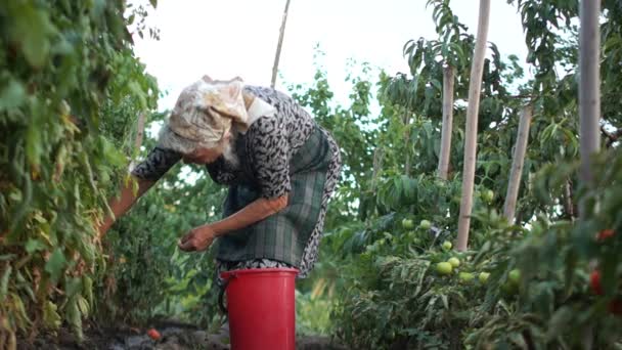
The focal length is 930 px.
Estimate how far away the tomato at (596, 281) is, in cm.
173.0
